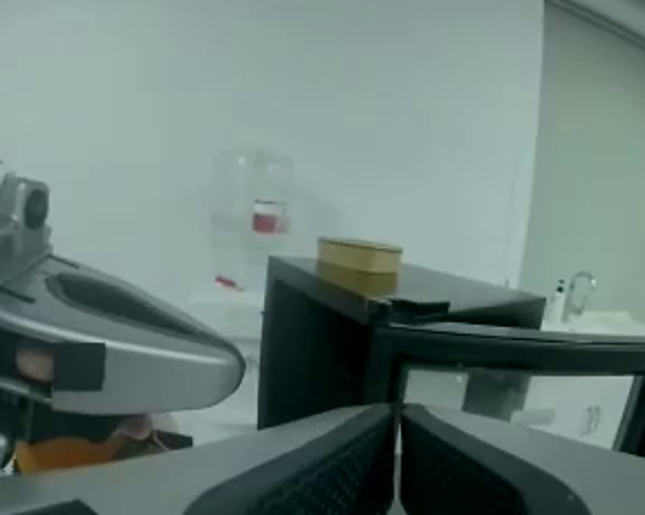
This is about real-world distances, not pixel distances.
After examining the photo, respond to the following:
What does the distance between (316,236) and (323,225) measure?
0.05m

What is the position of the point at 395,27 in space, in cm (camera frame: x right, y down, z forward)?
(26.8, -97.8, 123.7)

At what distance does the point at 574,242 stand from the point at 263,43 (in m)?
1.82

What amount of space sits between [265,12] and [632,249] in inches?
93.28

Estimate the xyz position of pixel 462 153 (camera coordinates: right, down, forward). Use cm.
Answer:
(58.3, -44.7, 130.8)

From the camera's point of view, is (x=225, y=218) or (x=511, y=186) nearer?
(x=225, y=218)

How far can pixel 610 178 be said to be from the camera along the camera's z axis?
1447 mm

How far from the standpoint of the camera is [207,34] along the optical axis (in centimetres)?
125.4

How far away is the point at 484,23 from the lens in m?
1.22

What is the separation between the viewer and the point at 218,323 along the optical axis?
108.9 cm

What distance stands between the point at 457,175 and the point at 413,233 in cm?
32.1

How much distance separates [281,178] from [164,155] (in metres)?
0.56

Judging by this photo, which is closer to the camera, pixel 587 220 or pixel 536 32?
pixel 536 32

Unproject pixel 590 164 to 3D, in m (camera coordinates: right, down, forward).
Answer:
(1.449, -0.512, 1.437)

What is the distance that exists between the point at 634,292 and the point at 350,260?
6.885ft

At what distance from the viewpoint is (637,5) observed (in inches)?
44.65

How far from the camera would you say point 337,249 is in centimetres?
64.7

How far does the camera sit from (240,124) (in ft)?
4.28

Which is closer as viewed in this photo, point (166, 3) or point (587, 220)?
point (166, 3)

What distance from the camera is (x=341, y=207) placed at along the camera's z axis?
1344 millimetres

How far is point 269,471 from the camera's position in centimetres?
7.3
